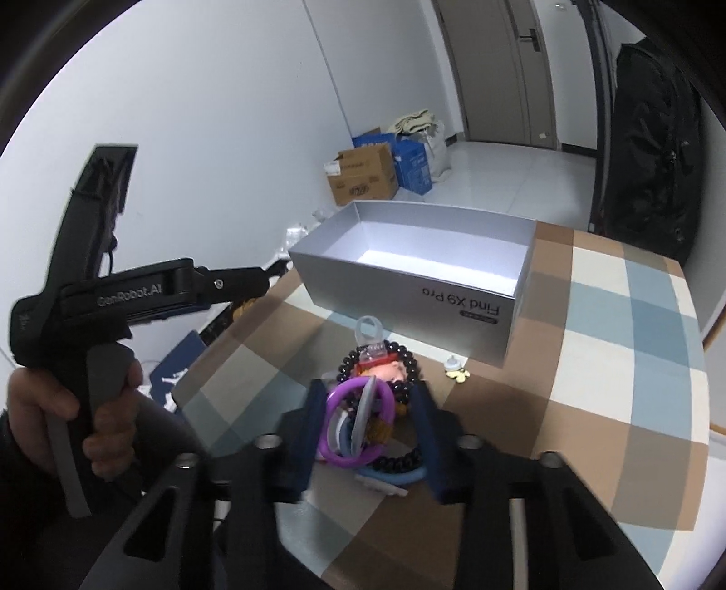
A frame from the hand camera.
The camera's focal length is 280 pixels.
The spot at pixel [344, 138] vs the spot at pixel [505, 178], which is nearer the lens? the spot at pixel [344, 138]
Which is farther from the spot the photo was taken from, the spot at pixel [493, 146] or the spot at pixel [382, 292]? the spot at pixel [493, 146]
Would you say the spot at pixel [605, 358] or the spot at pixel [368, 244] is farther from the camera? the spot at pixel [368, 244]
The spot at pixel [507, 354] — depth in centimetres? 17.2cm
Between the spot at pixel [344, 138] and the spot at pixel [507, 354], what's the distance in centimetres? 135.4cm
